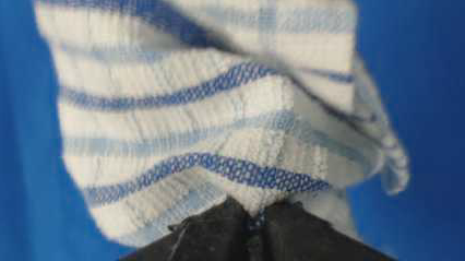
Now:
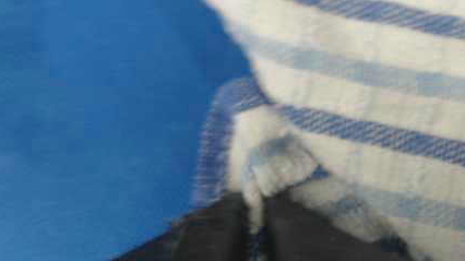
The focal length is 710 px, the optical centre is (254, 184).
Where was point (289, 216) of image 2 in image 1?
moved
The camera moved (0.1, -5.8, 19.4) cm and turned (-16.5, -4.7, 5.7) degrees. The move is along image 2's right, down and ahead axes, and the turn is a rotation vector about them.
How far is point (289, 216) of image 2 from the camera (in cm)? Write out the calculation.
In image 1: it moved, so can't triangulate
Depth ≈ 12.3 cm
